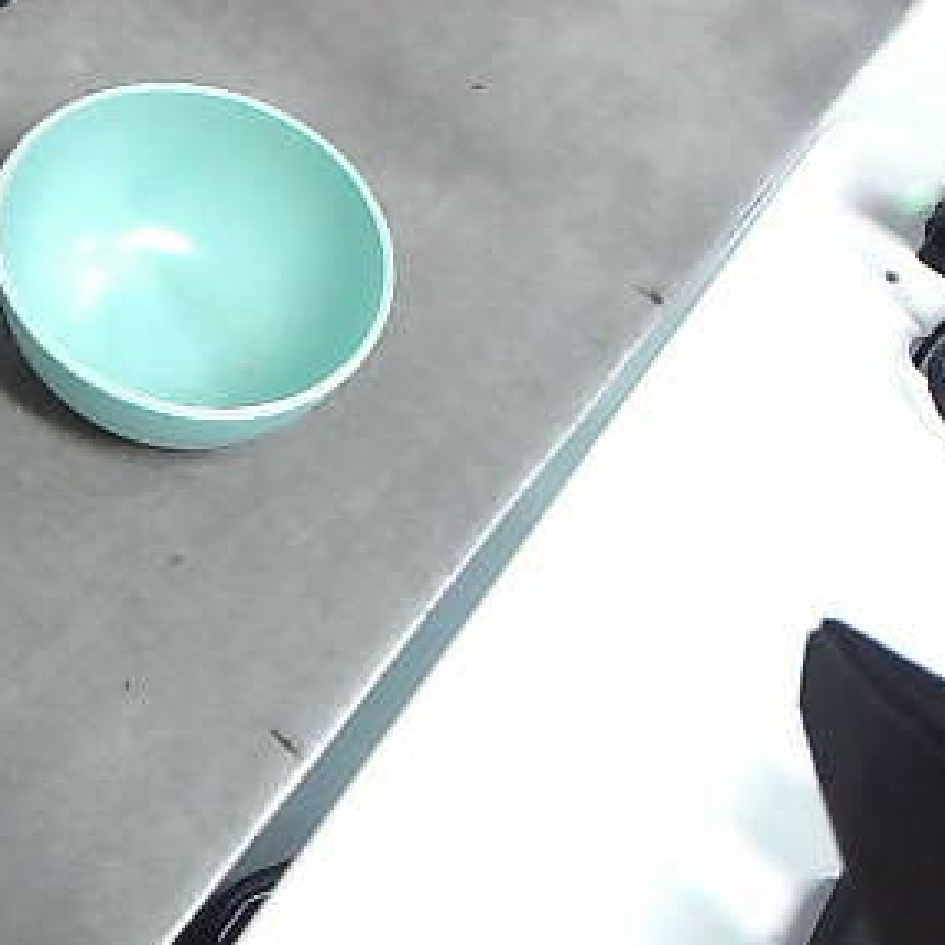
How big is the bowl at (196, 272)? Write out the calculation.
Actual size ≈ 11.7 cm
Edges: (106, 90), (274, 427)
Size in pixels = √((274 - 106)² + (427 - 90)²) = 377 px
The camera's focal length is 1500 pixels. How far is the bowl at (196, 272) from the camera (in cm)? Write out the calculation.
Distance from the camera = focal length × actual size / size in pixels = 1500 × 11.7 / 377 = 46.6 cm
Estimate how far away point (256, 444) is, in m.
0.465
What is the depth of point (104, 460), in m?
0.450
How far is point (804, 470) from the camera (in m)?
0.503
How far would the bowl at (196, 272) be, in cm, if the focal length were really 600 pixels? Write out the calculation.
Distance from the camera = focal length × actual size / size in pixels = 600 × 11.7 / 377 = 18.6 cm
